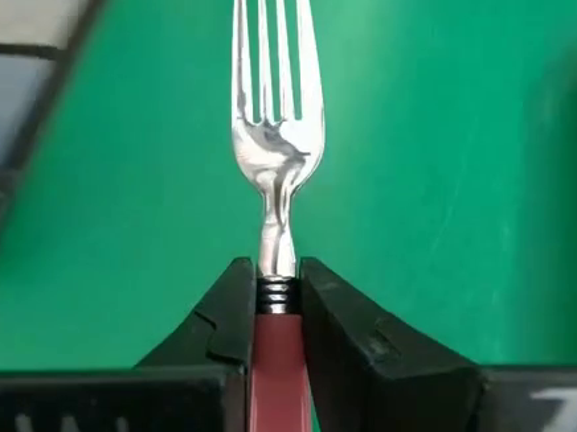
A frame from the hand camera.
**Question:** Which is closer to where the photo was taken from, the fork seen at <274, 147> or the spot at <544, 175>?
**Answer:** Pretty sure it's the fork seen at <274, 147>.

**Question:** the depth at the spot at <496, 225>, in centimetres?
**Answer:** It's 19.0 cm away.

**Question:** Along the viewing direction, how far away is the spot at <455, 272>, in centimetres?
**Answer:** Approximately 18.3 cm.

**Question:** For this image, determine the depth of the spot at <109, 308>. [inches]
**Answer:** Maybe 7.1 in.

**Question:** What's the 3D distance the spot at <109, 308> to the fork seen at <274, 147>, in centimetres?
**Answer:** 12.1 cm or so.

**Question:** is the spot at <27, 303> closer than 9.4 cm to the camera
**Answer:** no

